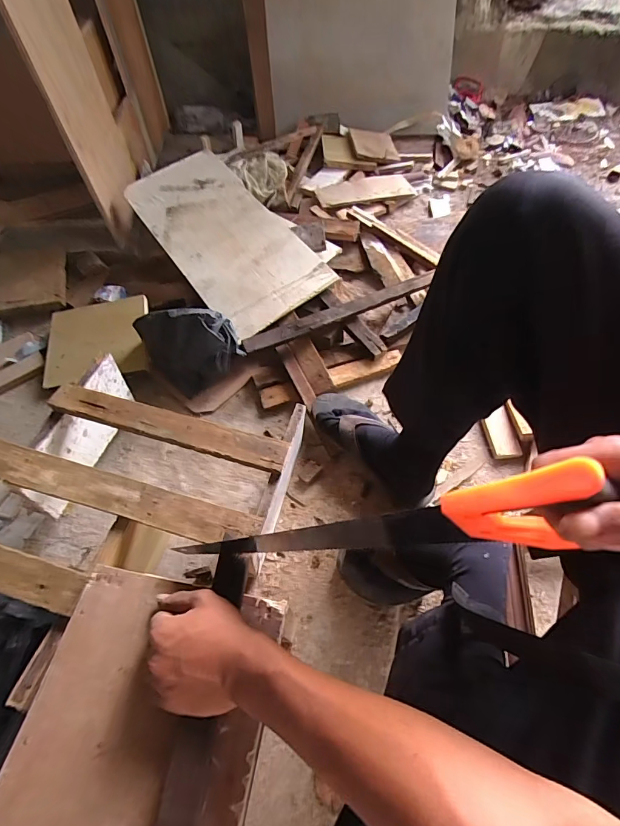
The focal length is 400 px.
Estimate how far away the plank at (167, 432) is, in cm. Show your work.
Edges: (53, 392), (284, 459)
Actual span ≈ 35.5 cm
Apparent span = sqrt((284 - 53)^2 + (459 - 392)^2) = 241 px
Distance = focal length * actual span / apparent span = 400 * 35.5 / 241 = 58.9 cm
